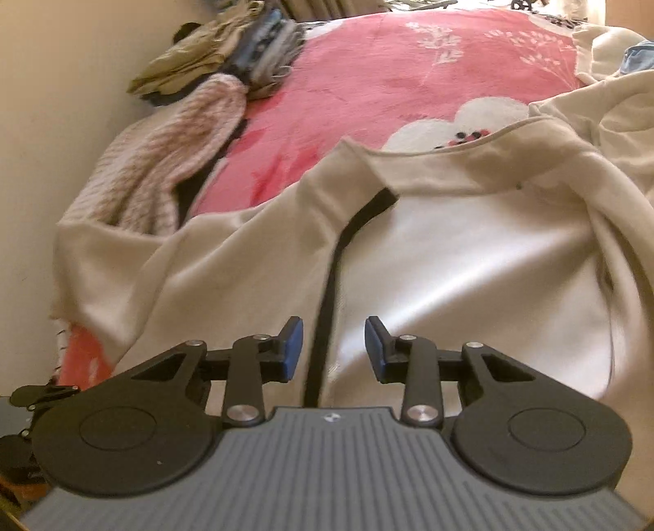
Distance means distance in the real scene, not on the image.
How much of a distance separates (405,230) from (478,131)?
16.6cm

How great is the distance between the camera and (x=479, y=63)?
13.68 inches

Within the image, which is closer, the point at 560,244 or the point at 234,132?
the point at 560,244

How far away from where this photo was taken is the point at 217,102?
1.212ft

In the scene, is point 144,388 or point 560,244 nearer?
point 144,388

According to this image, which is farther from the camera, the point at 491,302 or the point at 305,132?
the point at 305,132

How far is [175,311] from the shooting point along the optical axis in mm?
245

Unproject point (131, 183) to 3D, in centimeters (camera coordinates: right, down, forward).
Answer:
(-24.0, -9.8, 29.7)

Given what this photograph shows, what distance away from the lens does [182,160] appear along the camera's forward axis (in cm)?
35.0

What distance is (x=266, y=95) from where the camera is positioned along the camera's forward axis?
47.2 centimetres

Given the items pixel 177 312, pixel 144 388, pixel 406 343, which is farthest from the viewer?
pixel 177 312

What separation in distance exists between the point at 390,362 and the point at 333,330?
0.121 m

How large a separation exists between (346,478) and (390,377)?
0.053 metres

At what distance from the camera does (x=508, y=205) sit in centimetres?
21.8

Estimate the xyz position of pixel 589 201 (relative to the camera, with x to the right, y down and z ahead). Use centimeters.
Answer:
(19.2, -4.7, 16.4)

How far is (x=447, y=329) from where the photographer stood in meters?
0.181

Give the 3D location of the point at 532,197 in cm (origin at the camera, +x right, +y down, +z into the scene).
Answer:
(16.7, -5.7, 21.2)

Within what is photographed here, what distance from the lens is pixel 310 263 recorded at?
235 millimetres

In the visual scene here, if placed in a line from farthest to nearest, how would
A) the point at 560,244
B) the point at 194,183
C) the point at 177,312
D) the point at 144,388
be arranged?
the point at 194,183 → the point at 177,312 → the point at 560,244 → the point at 144,388

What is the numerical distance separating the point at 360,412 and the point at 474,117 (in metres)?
0.356

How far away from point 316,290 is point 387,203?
0.097 meters

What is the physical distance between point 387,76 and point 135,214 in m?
0.402

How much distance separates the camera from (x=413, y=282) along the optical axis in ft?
0.687
